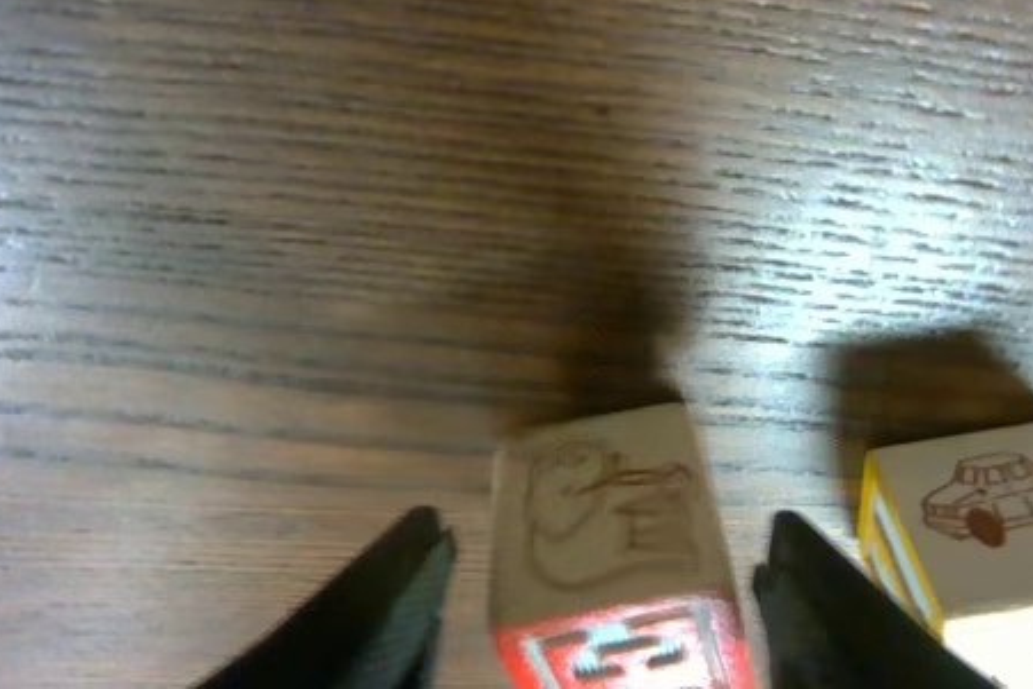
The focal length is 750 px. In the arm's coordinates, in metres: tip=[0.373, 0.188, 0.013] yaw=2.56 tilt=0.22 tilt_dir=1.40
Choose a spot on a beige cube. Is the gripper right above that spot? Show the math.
Beige cube: pixel (1006, 550)
Where the gripper would land: (599, 547)
Error right in the image ≈ 0.055 m
Error up in the image ≈ -0.006 m
Image right, in the arm's axes = (cos(yaw), sin(yaw)) = (cos(2.56), sin(2.56)) = (-0.836, 0.549)
Image up, in the arm's axes = (-sin(yaw), cos(yaw)) = (-0.549, -0.836)
Move = error right · image right + error up · image up = 0.055 · (-0.836, 0.549) + (-0.006) · (-0.549, -0.836) = (-0.043, 0.035) m
New position = tip + move = (0.373, 0.188) + (-0.043, 0.035) = (0.330, 0.223) m
Distance to move = √((-0.043)² + 0.035²) = 0.055 m
Lined up (within 0.02 m)? 0.055 ≥ 0.02, so no
